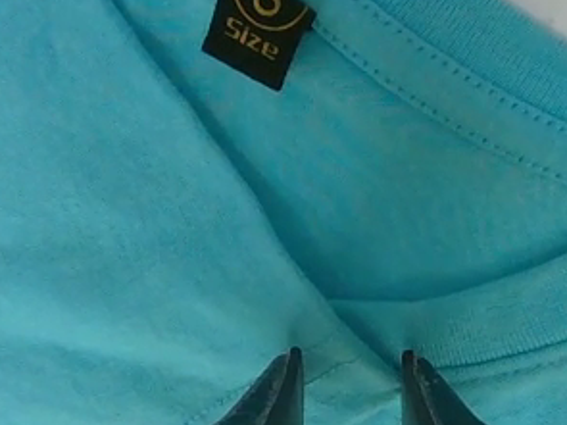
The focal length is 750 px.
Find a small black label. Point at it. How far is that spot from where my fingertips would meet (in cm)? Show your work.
Where the fingertips would meet: pixel (350, 374), depth ≈ 14.9 cm
Small black label: pixel (258, 25), depth ≈ 12.6 cm
Ahead = object depth − fingertip depth = 12.6 − 14.9 = -2.3 cm
Right of the fingertips ≈ -1.5 cm
Down from the fingertips ≈ -6.2 cm
Distance = √(ahead² + right² + down²) = √((-2.3)² + (-1.5)² + (-6.2)²) = 6.8 cm
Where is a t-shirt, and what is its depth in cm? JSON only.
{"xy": [41, 229], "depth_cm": 15.9}
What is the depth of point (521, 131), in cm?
13.0
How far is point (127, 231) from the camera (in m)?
0.154
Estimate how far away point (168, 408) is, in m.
0.172
